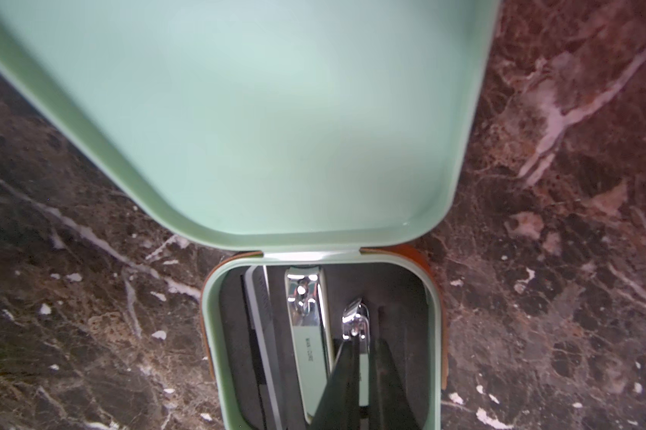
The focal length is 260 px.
Determine whether the gripper lies to the right or left of the grey nail file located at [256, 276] in image coordinates. Format: JSON -> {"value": "right"}
In which horizontal direction in the image must the small clipper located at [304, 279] be moved to line up with the gripper? Format: JSON -> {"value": "right"}
Would the gripper fingertips overshoot the small clipper given a forward move of 10 millimeters? Format: JSON -> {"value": false}
